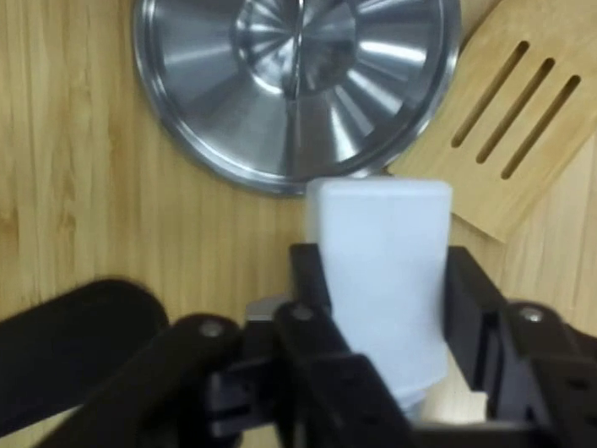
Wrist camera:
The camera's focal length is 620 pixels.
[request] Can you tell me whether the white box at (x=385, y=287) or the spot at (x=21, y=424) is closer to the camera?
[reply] The white box at (x=385, y=287)
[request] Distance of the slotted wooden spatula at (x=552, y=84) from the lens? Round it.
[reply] 24 centimetres
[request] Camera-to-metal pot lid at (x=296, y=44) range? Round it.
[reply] 23 centimetres
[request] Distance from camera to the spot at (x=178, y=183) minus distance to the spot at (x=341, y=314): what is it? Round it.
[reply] 9 centimetres
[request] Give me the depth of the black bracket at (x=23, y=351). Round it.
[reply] 26 centimetres
